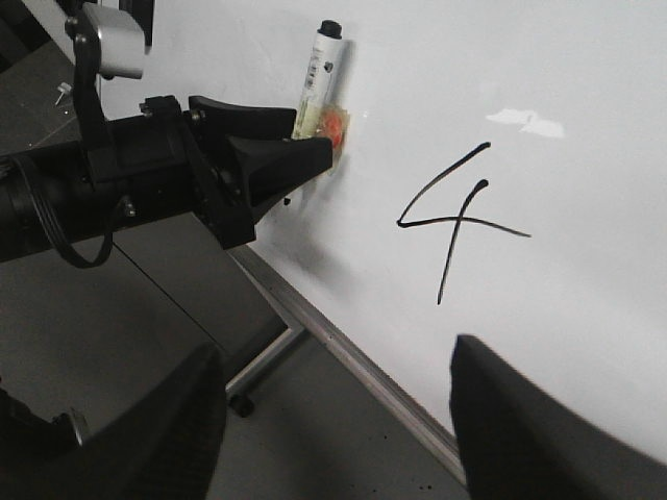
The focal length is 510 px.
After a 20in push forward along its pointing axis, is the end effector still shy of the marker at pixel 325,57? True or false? False
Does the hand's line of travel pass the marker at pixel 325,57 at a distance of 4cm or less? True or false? False
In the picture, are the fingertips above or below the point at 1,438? Above
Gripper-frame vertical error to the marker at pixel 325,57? 2.5in up
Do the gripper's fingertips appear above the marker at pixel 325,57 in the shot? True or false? False
